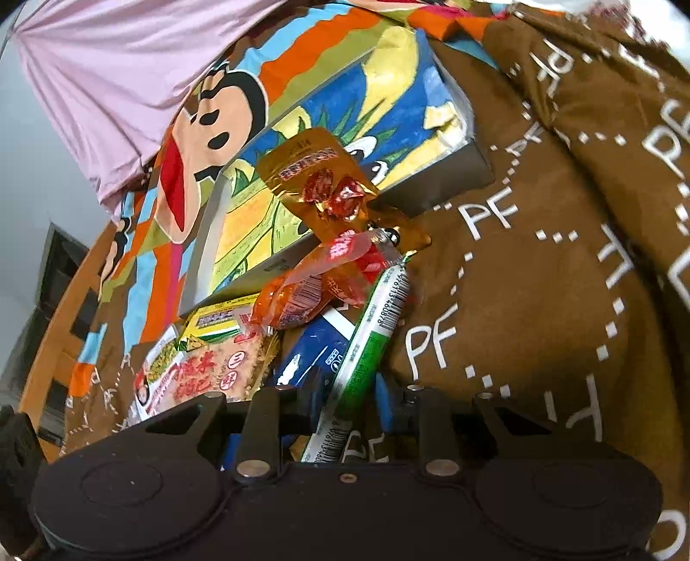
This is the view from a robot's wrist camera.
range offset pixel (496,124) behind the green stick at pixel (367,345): 0.04 metres.
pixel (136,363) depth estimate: 0.36 metres.
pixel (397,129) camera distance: 0.25 metres.
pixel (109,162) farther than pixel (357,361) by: 0.54 metres.
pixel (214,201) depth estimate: 0.43 metres.
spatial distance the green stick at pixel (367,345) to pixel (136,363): 0.37 metres.
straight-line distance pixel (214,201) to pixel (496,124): 0.39 metres.
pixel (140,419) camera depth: 0.27 metres.
